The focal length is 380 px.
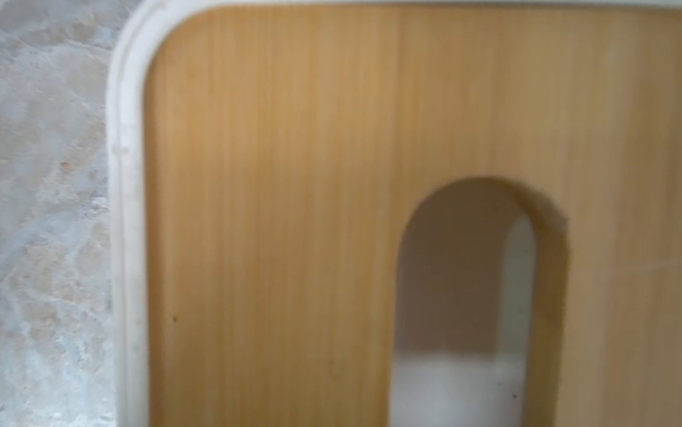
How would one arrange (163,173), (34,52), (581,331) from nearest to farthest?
(163,173) < (581,331) < (34,52)

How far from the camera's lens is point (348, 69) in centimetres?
6.5

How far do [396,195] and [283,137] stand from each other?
0.021m

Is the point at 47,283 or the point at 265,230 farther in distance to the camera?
the point at 47,283

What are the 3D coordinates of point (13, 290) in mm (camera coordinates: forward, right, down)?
(147, -149, 33)

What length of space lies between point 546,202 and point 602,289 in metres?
0.020

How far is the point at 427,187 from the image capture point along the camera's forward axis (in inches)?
2.78

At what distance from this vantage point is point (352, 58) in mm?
65

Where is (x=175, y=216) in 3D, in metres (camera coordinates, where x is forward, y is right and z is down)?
(0.058, -0.027, 0.001)

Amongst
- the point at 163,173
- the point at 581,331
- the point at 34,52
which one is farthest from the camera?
the point at 34,52

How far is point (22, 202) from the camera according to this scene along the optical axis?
14.6 centimetres

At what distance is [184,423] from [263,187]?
0.128ft

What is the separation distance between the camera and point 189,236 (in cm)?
5.9

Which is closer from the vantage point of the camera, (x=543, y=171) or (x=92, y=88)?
(x=543, y=171)

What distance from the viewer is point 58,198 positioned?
0.150 meters

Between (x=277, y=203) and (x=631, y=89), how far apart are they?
2.47 inches

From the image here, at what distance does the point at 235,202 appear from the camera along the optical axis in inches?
2.38

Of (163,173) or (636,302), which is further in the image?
(636,302)

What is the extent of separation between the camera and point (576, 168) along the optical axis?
3.06 inches

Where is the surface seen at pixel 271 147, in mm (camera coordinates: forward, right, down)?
(62, -12, -10)

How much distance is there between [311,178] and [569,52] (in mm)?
48

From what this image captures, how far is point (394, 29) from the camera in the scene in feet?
0.216

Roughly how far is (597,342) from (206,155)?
0.081 meters
